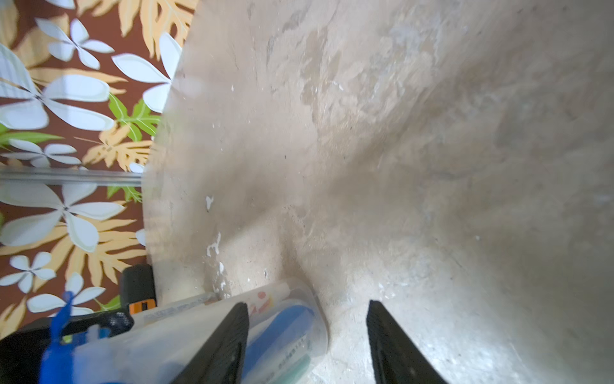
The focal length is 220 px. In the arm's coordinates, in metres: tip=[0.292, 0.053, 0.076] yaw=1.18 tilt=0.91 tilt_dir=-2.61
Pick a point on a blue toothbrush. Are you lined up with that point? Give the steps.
Blue toothbrush: pixel (282, 328)
Where the gripper would land, going straight down: (380, 277)
Gap right in the picture ≈ -0.051 m
Gap up in the picture ≈ -0.036 m
Picture right, in the arm's axes = (cos(yaw), sin(yaw)) = (cos(1.18), sin(1.18)) = (0.381, 0.925)
Picture up, in the arm's axes = (-sin(yaw), cos(yaw)) = (-0.925, 0.381)
Move = gap right × picture right + gap up × picture up = -0.051 × (0.381, 0.925) + (-0.036) × (-0.925, 0.381) = (0.014, -0.061) m
Goal = tip + move = (0.292, 0.053) + (0.014, -0.061) = (0.306, -0.008) m
Distance to move = √(0.014² + (-0.061)²) = 0.063 m
Lined up (within 0.02 m)? 0.063 ≥ 0.02, so no
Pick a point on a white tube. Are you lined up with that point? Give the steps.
White tube: pixel (265, 296)
Where the gripper would land, going straight down: (380, 277)
Gap right in the picture ≈ -0.072 m
Gap up in the picture ≈ -0.022 m
Picture right, in the arm's axes = (cos(yaw), sin(yaw)) = (cos(1.18), sin(1.18)) = (0.381, 0.925)
Picture up, in the arm's axes = (-sin(yaw), cos(yaw)) = (-0.925, 0.381)
Move = gap right × picture right + gap up × picture up = -0.072 × (0.381, 0.925) + (-0.022) × (-0.925, 0.381) = (-0.007, -0.075) m
Goal = tip + move = (0.292, 0.053) + (-0.007, -0.075) = (0.285, -0.022) m
Distance to move = √((-0.007)² + (-0.075)²) = 0.075 m
Lined up (within 0.02 m)? 0.075 ≥ 0.02, so no
